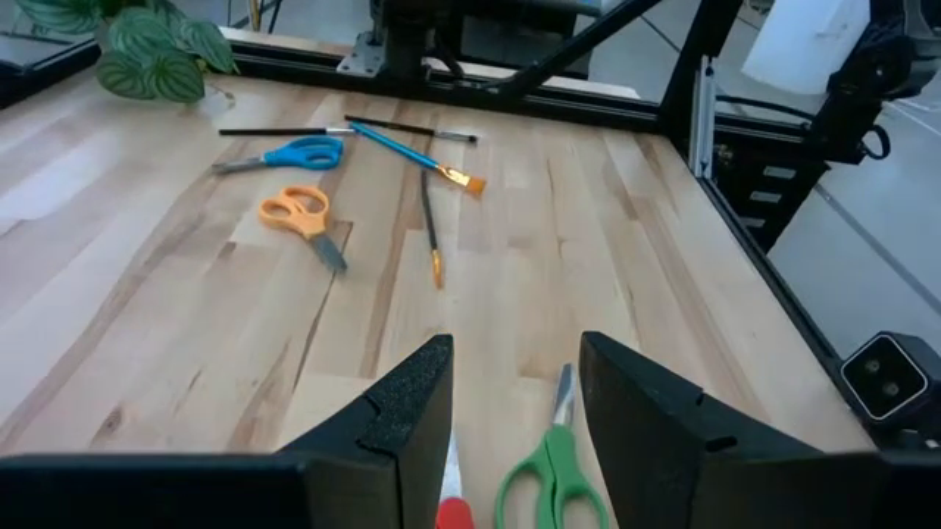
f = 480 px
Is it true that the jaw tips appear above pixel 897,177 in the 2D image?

No.

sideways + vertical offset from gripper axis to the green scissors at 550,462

3.0 cm to the right, 12.9 cm down.

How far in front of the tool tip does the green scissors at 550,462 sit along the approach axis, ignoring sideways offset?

10.7 cm.

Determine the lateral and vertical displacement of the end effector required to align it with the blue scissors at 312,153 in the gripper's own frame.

16.9 cm to the left, 0.3 cm up.

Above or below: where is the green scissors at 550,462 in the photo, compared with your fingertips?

Below.

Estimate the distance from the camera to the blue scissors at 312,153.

46.1 cm.

